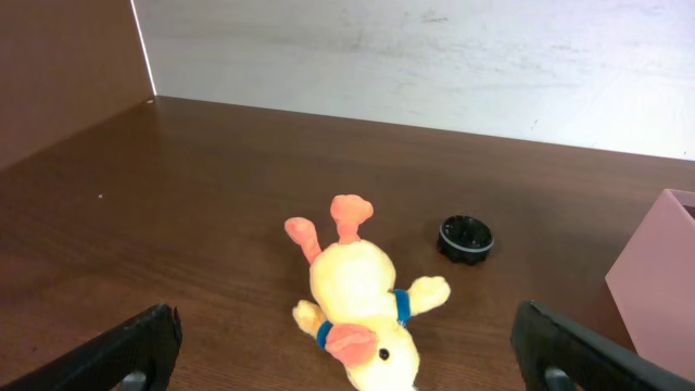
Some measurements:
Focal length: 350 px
What would you say the width of the small round black cap is? (in metres)
=> approx. 0.050 metres
The toy is how far from the camera? (in metres)
=> approx. 0.228 metres
what depth is the small round black cap at
(in metres)
=> approx. 0.352 metres
